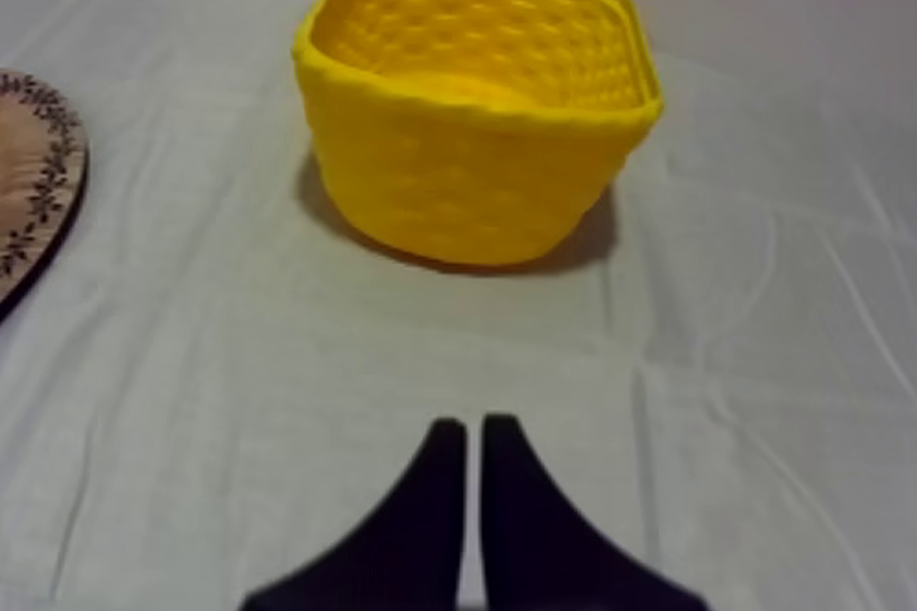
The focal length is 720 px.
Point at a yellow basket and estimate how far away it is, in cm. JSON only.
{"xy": [475, 69], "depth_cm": 49.6}
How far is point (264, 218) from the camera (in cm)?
37.3
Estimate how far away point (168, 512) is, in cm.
25.3
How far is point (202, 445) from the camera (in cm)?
27.7
